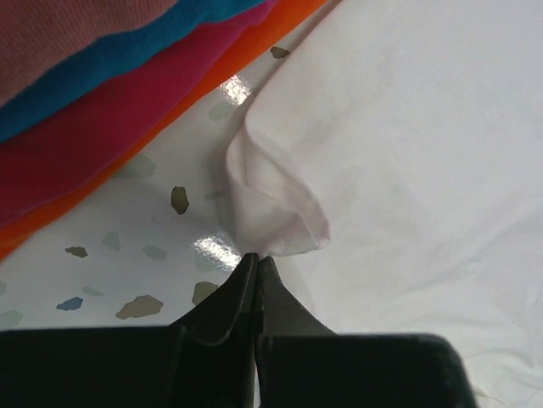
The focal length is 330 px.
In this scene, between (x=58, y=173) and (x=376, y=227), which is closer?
(x=58, y=173)

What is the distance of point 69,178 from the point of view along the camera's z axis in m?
0.110

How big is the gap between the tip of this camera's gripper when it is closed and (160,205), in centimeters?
5.4

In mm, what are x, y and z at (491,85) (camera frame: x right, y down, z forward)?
(131, -74, 199)

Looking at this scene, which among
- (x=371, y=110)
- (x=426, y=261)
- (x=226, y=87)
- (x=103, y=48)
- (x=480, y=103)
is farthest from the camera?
(x=426, y=261)

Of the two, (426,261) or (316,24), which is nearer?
(316,24)

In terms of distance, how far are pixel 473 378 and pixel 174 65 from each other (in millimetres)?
349

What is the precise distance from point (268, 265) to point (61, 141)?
80 millimetres

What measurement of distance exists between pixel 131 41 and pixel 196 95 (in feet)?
0.163

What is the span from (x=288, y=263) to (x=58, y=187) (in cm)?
11.8

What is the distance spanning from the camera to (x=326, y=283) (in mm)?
203

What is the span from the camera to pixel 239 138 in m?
0.153

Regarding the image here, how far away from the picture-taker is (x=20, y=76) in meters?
0.056

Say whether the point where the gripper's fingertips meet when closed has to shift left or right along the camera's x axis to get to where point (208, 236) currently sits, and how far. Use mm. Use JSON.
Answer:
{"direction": "left", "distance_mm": 27}

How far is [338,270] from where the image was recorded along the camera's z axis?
204 mm

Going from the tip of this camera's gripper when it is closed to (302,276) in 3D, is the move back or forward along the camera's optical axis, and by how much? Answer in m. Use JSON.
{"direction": "forward", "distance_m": 0.042}

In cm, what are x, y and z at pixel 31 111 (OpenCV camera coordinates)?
(-5.9, -2.3, 7.8)

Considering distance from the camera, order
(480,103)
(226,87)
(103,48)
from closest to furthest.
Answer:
(103,48)
(226,87)
(480,103)

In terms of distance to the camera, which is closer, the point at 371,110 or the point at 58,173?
the point at 58,173

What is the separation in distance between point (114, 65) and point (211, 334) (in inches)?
2.60

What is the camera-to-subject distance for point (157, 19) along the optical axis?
7.3cm

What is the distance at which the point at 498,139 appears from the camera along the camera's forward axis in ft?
0.705

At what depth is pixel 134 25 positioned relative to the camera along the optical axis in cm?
6.2

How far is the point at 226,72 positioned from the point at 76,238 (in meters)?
0.099

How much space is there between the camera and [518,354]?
0.308 metres

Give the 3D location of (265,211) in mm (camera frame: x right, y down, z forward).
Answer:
(-5, 2, 152)

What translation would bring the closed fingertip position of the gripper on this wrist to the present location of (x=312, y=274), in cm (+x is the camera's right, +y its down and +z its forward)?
(2.9, 1.5, 4.5)
